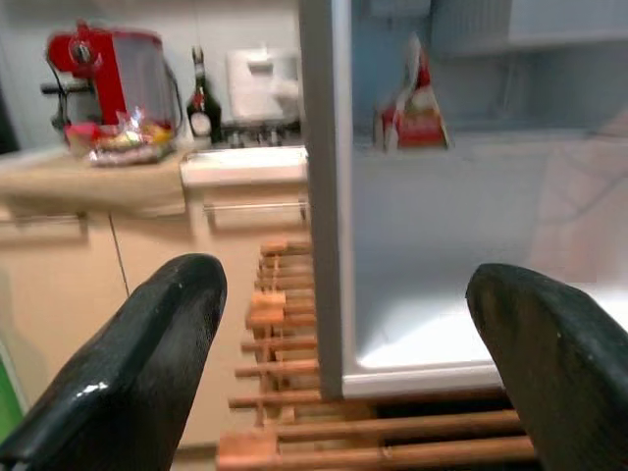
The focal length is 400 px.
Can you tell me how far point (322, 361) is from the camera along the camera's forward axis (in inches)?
14.71

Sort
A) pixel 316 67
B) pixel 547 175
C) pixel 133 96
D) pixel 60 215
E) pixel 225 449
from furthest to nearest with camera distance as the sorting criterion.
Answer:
pixel 133 96 > pixel 60 215 > pixel 547 175 > pixel 225 449 > pixel 316 67

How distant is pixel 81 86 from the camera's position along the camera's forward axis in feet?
3.327

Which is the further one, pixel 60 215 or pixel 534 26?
pixel 60 215

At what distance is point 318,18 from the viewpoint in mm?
286

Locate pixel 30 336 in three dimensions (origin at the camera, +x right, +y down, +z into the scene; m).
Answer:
(-0.621, 0.218, 0.874)

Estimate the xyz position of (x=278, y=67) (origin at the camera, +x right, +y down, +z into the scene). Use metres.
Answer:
(-0.099, -0.461, 1.083)

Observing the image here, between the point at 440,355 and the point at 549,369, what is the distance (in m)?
0.350

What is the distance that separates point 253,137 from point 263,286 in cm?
51.1

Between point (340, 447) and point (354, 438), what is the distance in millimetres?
18

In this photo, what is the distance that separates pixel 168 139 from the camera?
0.880 meters

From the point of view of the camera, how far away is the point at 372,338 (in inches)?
17.11

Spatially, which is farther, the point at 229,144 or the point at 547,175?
the point at 229,144

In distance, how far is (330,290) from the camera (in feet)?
1.153

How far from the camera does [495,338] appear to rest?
3.64 inches

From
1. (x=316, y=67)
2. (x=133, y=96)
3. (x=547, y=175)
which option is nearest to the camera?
(x=316, y=67)

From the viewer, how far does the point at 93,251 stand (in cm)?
82.1

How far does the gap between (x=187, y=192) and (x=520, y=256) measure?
594mm

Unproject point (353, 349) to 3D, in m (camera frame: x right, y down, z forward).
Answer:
(0.037, 0.106, 0.373)

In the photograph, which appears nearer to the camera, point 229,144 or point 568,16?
point 568,16

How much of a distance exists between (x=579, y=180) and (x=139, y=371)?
57.3 centimetres

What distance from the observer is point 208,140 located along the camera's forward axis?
1093mm
